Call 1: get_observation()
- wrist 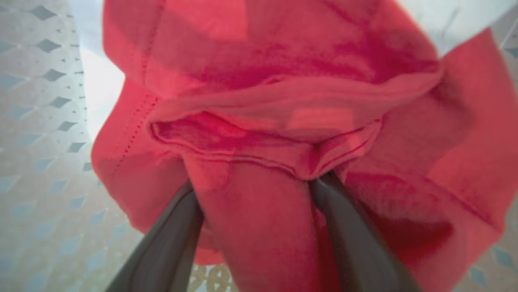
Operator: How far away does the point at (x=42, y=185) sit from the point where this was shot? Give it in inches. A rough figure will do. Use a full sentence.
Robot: The point at (x=42, y=185) appears at a camera distance of 3 inches.
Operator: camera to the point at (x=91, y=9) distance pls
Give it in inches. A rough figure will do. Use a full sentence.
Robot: In camera coordinates, the point at (x=91, y=9) has a depth of 3 inches.
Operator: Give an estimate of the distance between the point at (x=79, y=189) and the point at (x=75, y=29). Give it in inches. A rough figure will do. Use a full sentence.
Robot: Taking depth into account, the point at (x=79, y=189) and the point at (x=75, y=29) are 3 inches apart.
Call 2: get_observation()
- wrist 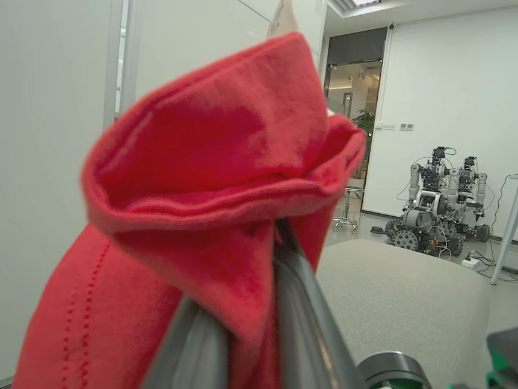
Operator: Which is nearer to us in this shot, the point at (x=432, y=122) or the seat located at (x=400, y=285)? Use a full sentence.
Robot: Of the point at (x=432, y=122) and the seat located at (x=400, y=285), the one in front from the camera's view is the seat located at (x=400, y=285).
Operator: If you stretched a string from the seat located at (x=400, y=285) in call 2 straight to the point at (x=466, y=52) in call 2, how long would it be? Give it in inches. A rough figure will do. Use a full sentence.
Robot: The seat located at (x=400, y=285) in call 2 and the point at (x=466, y=52) in call 2 are 151 inches apart.
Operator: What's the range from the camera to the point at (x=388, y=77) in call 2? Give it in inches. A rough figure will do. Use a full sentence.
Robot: The depth of the point at (x=388, y=77) in call 2 is 159 inches.
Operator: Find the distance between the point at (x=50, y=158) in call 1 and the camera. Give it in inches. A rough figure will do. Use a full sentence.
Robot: Relative to the camera, the point at (x=50, y=158) in call 1 sits at a depth of 3 inches.
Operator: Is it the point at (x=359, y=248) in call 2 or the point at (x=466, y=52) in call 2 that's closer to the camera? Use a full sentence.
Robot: Checking the point at (x=359, y=248) in call 2 against the point at (x=466, y=52) in call 2, the one with less depth is the point at (x=359, y=248) in call 2.
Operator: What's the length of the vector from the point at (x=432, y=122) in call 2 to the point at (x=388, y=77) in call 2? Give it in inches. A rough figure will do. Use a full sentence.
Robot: The Euclidean distance from the point at (x=432, y=122) in call 2 to the point at (x=388, y=77) in call 2 measures 34 inches.
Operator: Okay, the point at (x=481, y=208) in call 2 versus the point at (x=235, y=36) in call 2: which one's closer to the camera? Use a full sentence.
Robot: For the point at (x=481, y=208) in call 2 versus the point at (x=235, y=36) in call 2, closer to the camera is the point at (x=235, y=36) in call 2.
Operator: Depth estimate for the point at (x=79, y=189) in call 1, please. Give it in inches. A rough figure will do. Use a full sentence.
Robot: The camera is separated from the point at (x=79, y=189) in call 1 by 4 inches.
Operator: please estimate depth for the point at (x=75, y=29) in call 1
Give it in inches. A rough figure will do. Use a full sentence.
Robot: The photo places the point at (x=75, y=29) in call 1 at a depth of 3 inches.
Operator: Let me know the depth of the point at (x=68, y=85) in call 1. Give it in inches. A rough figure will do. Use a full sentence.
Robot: Looking through the camera, the point at (x=68, y=85) in call 1 is about 3 inches away.
